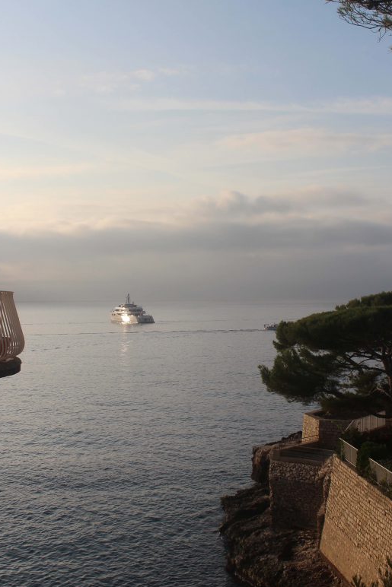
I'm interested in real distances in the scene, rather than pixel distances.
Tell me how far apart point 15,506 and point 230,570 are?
13.2m

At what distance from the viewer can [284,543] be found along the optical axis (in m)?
26.3

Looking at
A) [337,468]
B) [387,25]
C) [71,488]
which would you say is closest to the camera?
[387,25]

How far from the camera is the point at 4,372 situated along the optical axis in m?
8.28

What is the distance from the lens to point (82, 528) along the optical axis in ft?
97.8

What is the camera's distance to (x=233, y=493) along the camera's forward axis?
34.9m

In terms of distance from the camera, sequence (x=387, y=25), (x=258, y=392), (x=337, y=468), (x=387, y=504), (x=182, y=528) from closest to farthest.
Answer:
1. (x=387, y=25)
2. (x=387, y=504)
3. (x=337, y=468)
4. (x=182, y=528)
5. (x=258, y=392)

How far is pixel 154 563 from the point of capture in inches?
1024

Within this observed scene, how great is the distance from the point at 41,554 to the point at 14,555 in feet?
3.81

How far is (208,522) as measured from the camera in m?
30.7

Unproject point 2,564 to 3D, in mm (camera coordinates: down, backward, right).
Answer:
(11318, -25517, -8058)

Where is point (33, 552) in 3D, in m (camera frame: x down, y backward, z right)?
(11.38, -26.92, -7.11)

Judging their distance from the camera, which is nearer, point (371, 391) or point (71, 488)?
point (371, 391)

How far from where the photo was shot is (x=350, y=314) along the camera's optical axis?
27584mm

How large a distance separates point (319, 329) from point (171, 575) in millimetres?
12232

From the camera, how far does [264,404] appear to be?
63365mm

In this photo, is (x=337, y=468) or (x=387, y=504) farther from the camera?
(x=337, y=468)

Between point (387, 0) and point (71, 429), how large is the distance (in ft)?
150

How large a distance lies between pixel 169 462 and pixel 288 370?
1486 centimetres

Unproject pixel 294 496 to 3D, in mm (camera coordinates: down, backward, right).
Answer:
(9249, -28382, 4507)

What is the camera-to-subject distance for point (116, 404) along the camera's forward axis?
214ft

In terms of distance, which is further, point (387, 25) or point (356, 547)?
point (356, 547)

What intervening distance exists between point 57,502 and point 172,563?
10133 millimetres
